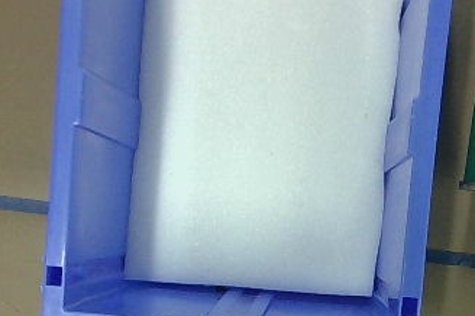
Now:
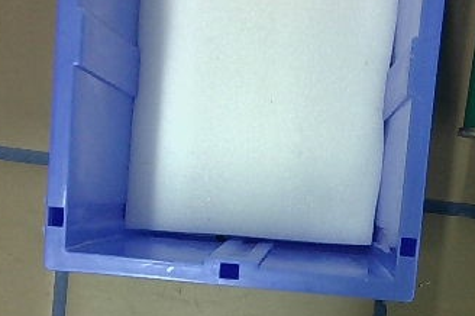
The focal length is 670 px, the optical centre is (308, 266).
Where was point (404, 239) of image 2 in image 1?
[406, 299]
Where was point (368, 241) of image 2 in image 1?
[369, 292]
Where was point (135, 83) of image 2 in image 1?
[136, 136]
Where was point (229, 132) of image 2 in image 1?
[229, 184]
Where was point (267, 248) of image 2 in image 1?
[267, 302]
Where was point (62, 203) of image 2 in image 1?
[61, 262]
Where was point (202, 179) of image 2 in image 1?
[201, 230]
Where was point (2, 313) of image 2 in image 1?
out of view
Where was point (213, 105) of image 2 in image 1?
[214, 157]
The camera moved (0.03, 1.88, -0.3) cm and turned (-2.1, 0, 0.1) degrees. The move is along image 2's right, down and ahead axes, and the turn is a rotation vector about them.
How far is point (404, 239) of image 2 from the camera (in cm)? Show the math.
In image 1: (406, 299)
Lens distortion: small
Corrected for the turn = (406, 299) rotated by (2.1, 0, -0.1) degrees = (406, 274)
Parallax in y = 274 - 239 = 35 px
Pixels from centre = 274 - 266 = 8 px
Depth = (focal length * move down - pixels from centre * move ahead) / parallax = (670 * 1.88 - 8 * (-0.3)) / 35 = (1259.6 - (-2.4)) / 35 = 1262 / 35 = 36.1 cm
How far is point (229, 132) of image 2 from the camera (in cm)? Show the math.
In image 1: (229, 184)
Lens distortion: small
Corrected for the turn = (229, 184) rotated by (2.1, 0, -0.1) degrees = (228, 159)
Parallax in y = 159 - 132 = 27 px
Pixels from centre = 159 - 266 = -107 px
Depth = (focal length * move down - pixels from centre * move ahead) / parallax = (670 * 1.88 - (-107) * (-0.3)) / 27 = (1259.6 - 32.1) / 27 = 1227.5 / 27 = 45.5 cm
